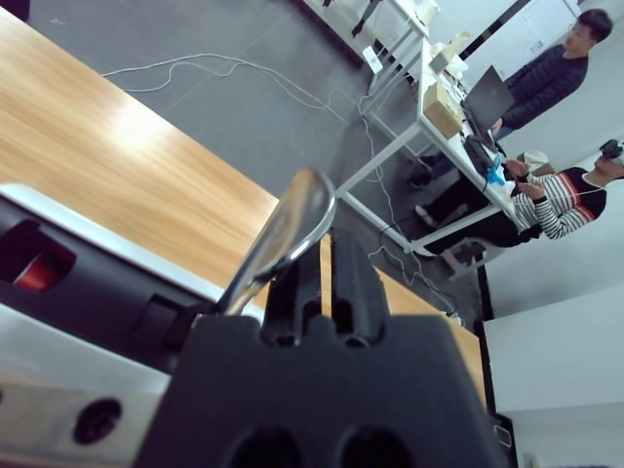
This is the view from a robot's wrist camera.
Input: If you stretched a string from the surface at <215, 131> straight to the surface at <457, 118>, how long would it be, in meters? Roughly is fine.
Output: 1.26 meters
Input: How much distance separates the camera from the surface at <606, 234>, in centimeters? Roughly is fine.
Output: 202 centimeters
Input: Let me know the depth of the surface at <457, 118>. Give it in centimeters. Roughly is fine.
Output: 144 centimeters
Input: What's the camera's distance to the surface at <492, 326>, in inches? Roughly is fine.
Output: 86 inches
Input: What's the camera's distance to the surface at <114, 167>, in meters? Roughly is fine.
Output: 0.41 meters
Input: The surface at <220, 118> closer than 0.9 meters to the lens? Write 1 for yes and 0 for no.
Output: 0
